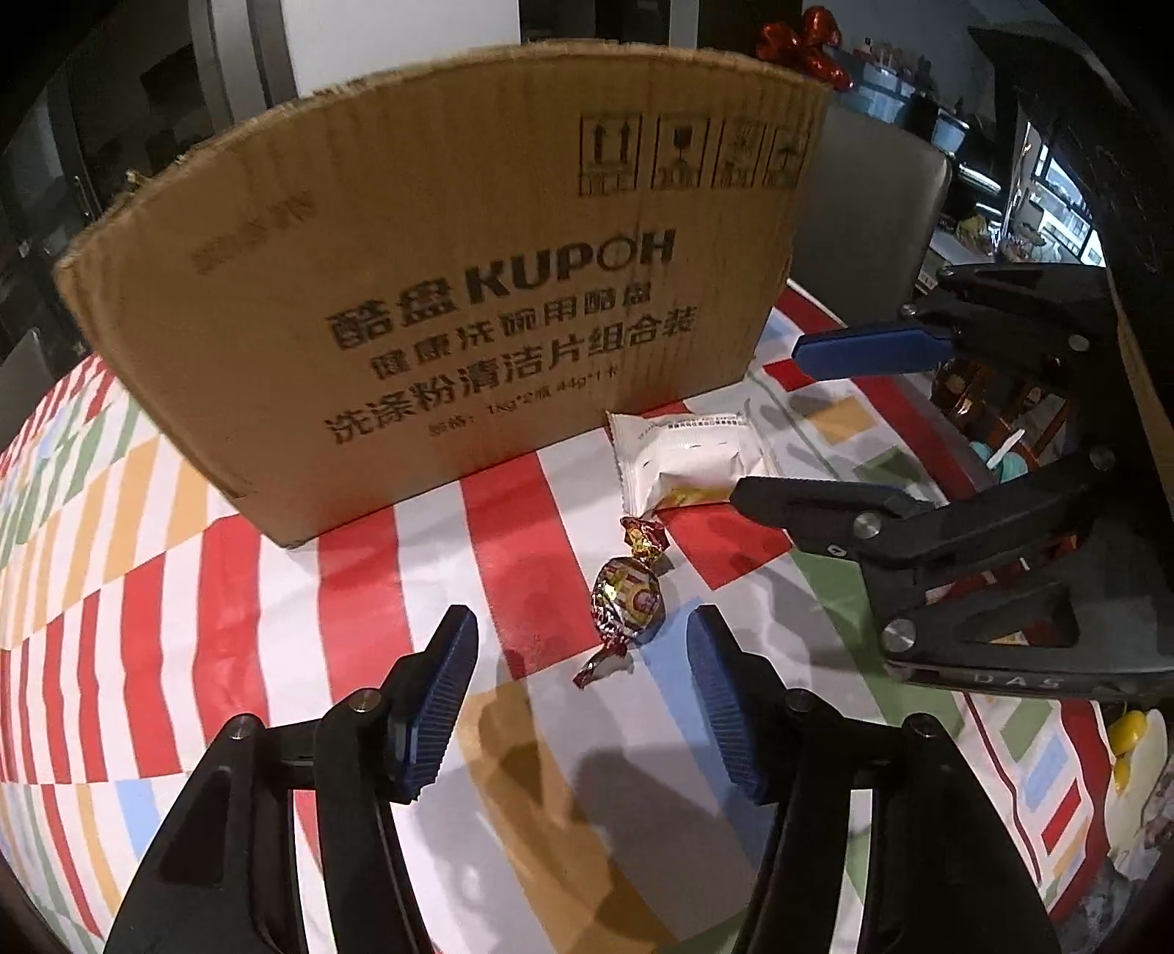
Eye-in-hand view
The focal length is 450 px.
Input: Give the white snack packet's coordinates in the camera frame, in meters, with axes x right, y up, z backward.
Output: (0.033, 0.014, -0.155)
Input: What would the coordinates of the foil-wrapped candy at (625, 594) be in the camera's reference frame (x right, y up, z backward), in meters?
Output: (0.014, -0.030, -0.138)
